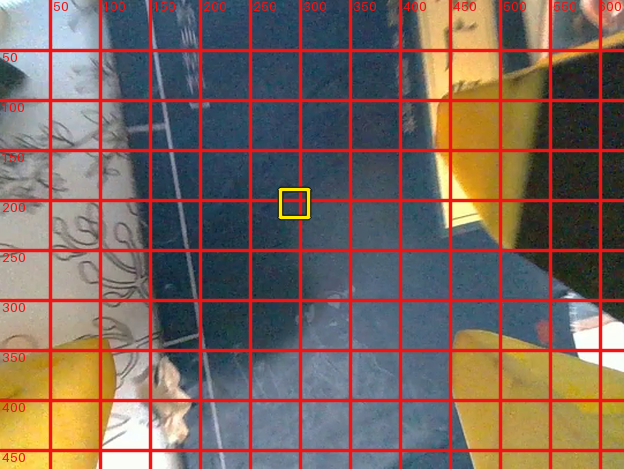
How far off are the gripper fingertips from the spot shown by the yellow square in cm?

3.9 cm

